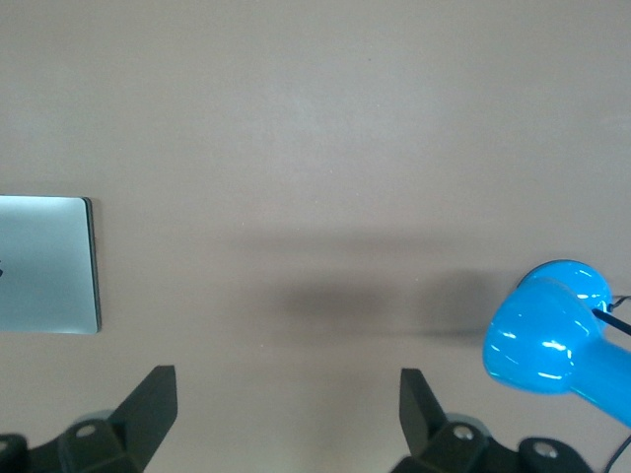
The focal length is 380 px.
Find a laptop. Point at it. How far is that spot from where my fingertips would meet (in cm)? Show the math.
Where the fingertips would meet: at (292, 376), depth ≈ 16.4 cm
Laptop: at (49, 288), depth ≈ 58.0 cm
Forward = object depth − fingertip depth = 58.0 − 16.4 = 41.6 cm
Right of the fingertips ≈ -40.1 cm
Down from the fingertips ≈ 1.7 cm
Distance = √(forward² + right² + down²) = √(41.6² + (-40.1)² + 1.7²) = 57.8 cm
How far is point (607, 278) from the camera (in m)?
0.554
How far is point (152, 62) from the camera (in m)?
0.526
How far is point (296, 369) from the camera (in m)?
0.595
